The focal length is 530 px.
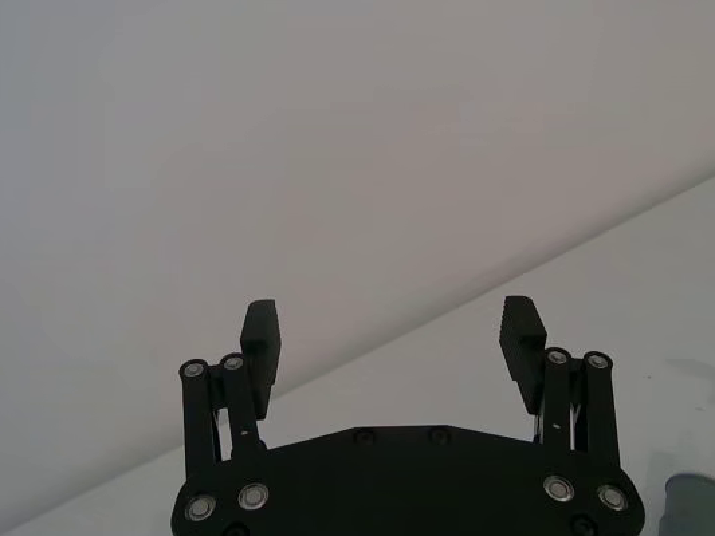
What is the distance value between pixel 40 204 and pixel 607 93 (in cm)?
44.2

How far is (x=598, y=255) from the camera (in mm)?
447

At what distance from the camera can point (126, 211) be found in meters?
0.342

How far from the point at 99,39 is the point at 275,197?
141 mm

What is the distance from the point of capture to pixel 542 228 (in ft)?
1.552

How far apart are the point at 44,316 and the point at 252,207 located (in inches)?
6.15

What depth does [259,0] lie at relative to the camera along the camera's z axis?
31.0 centimetres

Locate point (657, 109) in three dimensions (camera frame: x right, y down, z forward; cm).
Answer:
(27.7, -14.6, 47.1)

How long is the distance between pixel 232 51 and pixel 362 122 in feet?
0.324

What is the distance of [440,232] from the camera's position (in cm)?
43.2

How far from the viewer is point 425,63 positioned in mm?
362

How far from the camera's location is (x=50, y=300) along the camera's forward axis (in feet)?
1.160

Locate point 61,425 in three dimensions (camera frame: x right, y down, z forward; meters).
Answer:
(-0.221, 0.117, 0.399)

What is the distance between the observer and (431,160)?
0.399 metres

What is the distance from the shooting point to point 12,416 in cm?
38.3

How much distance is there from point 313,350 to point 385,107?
0.206 metres

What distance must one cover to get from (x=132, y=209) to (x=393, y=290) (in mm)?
211

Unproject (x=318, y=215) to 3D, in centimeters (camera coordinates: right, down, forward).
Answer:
(-2.9, -3.9, 39.1)
